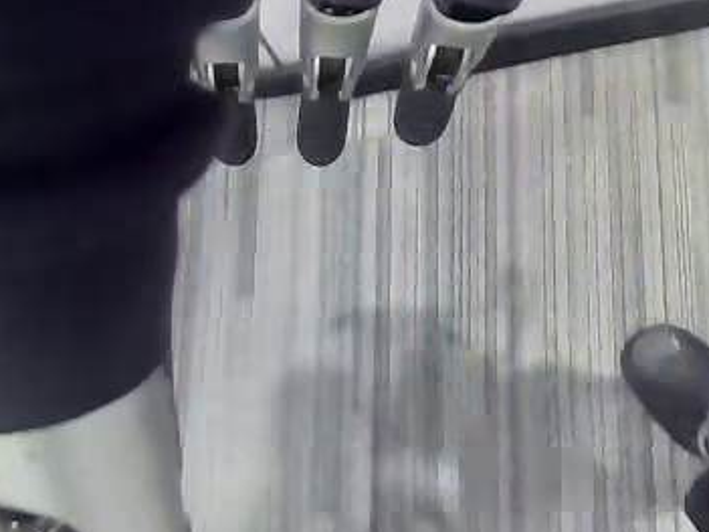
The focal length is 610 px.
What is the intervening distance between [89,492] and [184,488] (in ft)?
2.024

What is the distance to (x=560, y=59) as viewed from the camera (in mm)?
688

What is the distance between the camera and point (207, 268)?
2.392 ft

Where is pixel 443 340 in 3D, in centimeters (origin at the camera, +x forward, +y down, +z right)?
(65.1, 7.8, 9.0)

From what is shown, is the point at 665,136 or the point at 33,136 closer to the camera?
the point at 33,136

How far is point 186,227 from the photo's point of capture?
0.748 meters

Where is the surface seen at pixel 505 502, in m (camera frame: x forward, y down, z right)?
(0.605, 0.228, 0.144)

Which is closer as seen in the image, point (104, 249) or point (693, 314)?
point (104, 249)

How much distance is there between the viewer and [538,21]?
58.8 centimetres

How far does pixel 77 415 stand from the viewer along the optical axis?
0.328 ft

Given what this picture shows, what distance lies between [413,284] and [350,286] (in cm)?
6.8

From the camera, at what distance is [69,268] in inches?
3.37

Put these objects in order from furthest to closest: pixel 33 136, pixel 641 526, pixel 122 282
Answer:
1. pixel 641 526
2. pixel 122 282
3. pixel 33 136

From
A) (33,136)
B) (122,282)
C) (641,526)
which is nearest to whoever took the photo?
(33,136)

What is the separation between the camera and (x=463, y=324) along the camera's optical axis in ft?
2.133

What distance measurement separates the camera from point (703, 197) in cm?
63.1

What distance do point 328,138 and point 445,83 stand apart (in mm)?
95

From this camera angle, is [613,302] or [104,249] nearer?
[104,249]

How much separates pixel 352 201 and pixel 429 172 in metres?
0.088

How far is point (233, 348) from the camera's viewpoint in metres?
0.698

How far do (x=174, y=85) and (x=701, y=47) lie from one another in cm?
71.9

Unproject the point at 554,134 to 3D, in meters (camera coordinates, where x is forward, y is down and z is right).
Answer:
(0.675, -0.132, 0.199)

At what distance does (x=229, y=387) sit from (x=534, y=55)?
459 mm
